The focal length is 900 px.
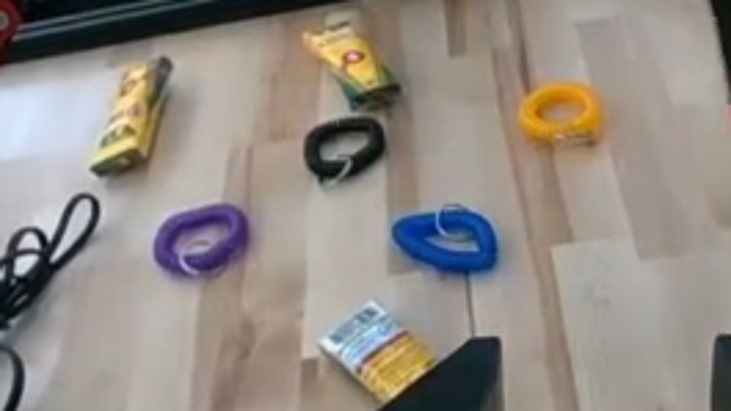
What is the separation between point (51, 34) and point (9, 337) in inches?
11.33

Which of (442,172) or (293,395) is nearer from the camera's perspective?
(293,395)

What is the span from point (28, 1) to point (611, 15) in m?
0.461

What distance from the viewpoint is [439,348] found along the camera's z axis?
437mm

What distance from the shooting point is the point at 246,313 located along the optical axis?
1.605ft

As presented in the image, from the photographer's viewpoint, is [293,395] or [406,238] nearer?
[293,395]

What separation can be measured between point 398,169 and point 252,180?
0.091 metres

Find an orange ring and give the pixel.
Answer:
[558, 111]

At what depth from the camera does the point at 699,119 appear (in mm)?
499

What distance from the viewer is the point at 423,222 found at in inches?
19.23

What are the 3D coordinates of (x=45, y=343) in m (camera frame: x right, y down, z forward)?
(-0.166, 0.074, 0.513)

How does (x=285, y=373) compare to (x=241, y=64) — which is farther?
(x=241, y=64)

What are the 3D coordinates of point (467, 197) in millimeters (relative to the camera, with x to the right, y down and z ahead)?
(59, -5, 506)

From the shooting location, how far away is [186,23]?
0.707m

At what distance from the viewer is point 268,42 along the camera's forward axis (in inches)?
26.48

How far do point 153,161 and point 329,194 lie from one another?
0.134 metres

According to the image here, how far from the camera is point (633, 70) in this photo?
547 millimetres

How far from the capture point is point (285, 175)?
1.841ft
